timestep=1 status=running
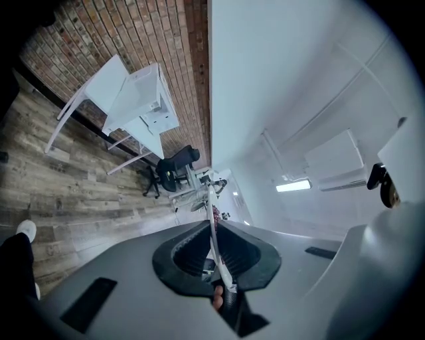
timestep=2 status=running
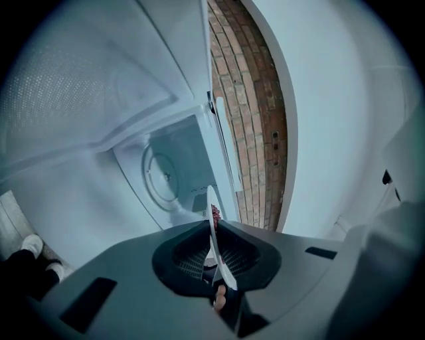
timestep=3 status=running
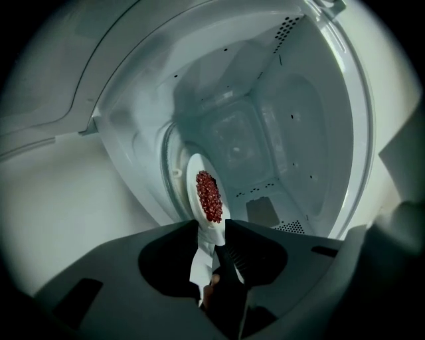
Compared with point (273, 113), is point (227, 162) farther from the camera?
yes

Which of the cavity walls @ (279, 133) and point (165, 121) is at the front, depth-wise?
Point (165, 121) sits closer.

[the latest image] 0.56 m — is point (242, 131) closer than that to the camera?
yes

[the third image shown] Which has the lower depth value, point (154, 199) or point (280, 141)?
point (154, 199)

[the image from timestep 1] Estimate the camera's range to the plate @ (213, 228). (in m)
Approximately 0.10 m.

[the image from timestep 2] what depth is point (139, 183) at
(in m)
Approximately 0.21 m.

